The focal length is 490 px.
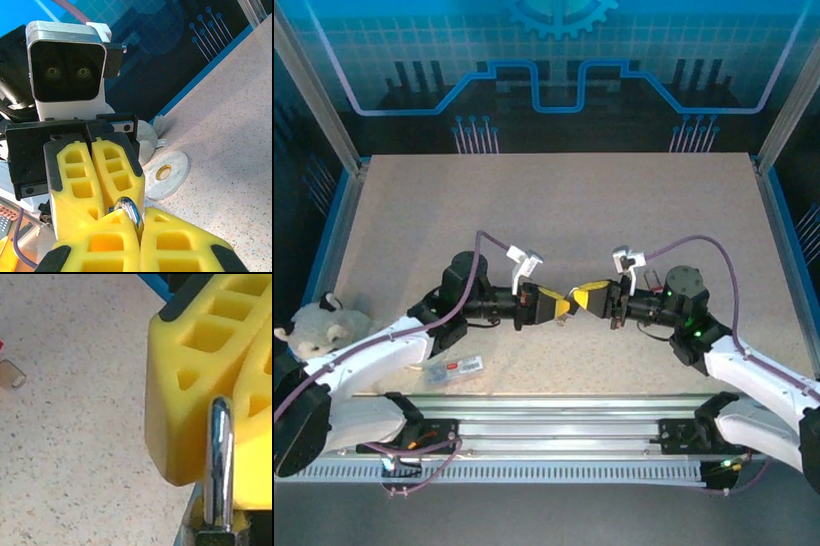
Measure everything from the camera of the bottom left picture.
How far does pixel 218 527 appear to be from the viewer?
81mm

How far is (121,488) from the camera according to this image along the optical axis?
40.2cm

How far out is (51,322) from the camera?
47.2cm

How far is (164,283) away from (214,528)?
639 mm

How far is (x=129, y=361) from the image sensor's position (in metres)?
0.514

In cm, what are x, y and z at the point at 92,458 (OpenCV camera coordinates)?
(-3.4, 3.9, 40.3)

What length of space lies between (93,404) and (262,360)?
349mm

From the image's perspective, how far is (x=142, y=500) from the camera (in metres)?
0.411

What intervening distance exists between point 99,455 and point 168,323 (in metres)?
0.304

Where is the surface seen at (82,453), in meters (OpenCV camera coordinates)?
(-0.041, 0.035, 0.399)

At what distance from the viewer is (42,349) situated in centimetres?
44.2

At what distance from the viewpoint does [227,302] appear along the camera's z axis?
4.57 inches

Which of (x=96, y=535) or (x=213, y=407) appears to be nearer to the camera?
(x=213, y=407)

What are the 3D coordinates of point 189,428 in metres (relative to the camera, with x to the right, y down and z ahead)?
(0.010, 0.003, 0.091)

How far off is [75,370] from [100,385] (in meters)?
0.027

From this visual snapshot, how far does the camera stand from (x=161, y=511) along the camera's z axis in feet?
1.365

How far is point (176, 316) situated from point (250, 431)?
39 millimetres

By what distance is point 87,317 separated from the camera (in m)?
0.514

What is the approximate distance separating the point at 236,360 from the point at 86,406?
0.339 meters
